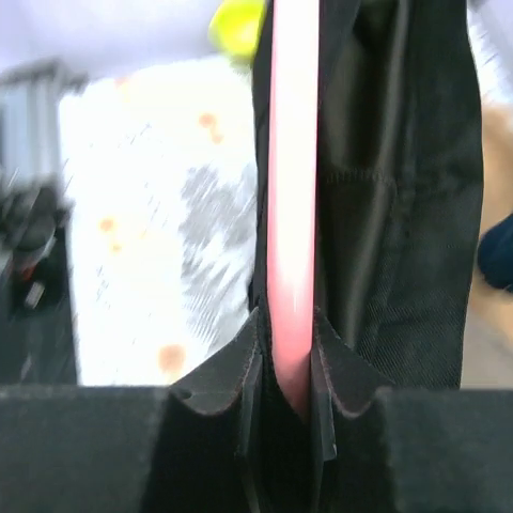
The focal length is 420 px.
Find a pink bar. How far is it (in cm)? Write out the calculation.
Pixel: (296, 16)
Edge pixels: (269, 208), (315, 209)
Size in the image = sqrt((315 - 269)**2 + (209 - 208)**2) = 46 px
Real size ~ 1.1 cm
Distance = focal length * real size / size in the image = 420 * 1.1 / 46 = 10.0 cm
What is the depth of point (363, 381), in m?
0.08
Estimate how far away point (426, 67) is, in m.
0.18
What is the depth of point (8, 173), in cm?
63.4
